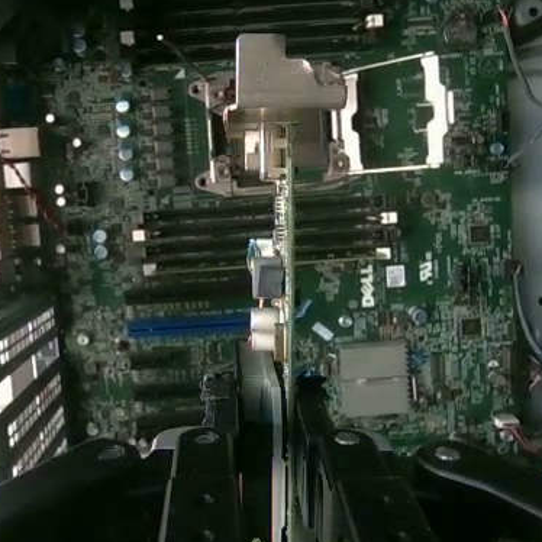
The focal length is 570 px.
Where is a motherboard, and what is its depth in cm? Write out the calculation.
Location: (399, 199)
Opposite edges: (64, 227), (509, 208)
Size in the image = √((509 - 64)² + (227 - 208)²) = 445 px
Actual size ≈ 27.6 cm
Distance = focal length × actual size / size in the image = 570 × 27.6 / 445 = 35.4 cm
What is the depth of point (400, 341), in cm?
35.5
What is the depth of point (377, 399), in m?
0.354
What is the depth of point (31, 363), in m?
0.308
